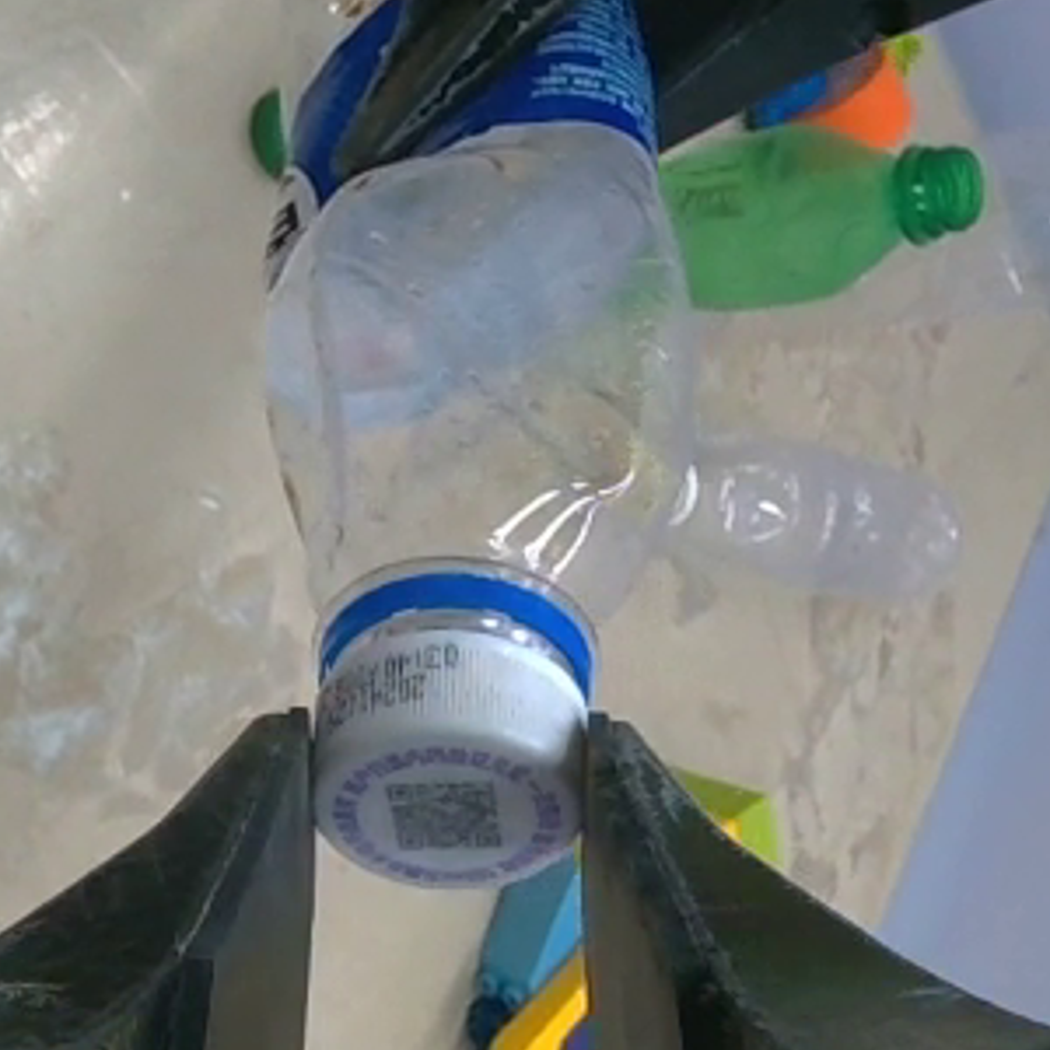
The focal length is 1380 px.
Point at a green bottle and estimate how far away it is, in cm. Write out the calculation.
Pixel: (789, 215)
Endpoints: (809, 126), (848, 286)
Span in pixels = sqrt((848 - 809)^2 + (286 - 126)^2) = 165 px
Real span ≈ 5.5 cm
Distance = focal length * real span / span in pixels = 1380 * 5.5 / 165 = 46.0 cm
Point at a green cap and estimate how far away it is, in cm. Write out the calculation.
Pixel: (936, 180)
Endpoints: (938, 148), (938, 236)
Span in pixels = 236 - 148 = 88 px
Real span ≈ 2.7 cm
Distance = focal length * real span / span in pixels = 1380 * 2.7 / 88 = 42.3 cm
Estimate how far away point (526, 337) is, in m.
0.163
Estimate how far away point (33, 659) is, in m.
0.394
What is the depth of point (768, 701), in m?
0.648
